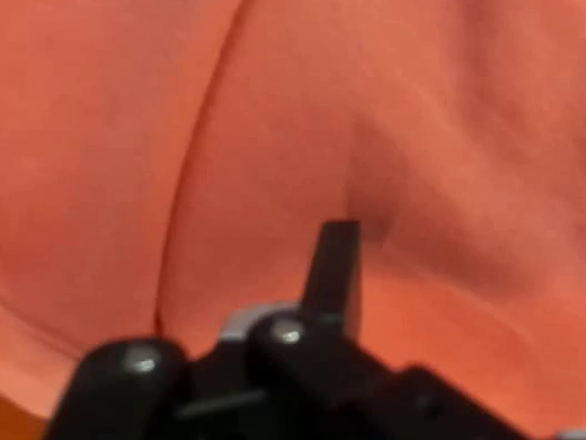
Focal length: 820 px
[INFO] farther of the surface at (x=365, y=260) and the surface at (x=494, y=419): The surface at (x=365, y=260)
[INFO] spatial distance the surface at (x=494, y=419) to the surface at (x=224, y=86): 11.0 centimetres
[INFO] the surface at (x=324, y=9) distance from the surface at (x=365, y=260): 5.6 centimetres
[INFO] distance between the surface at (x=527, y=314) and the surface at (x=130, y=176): 8.9 centimetres
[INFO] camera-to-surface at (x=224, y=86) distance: 18.0 centimetres
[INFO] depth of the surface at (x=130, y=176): 18.0 centimetres
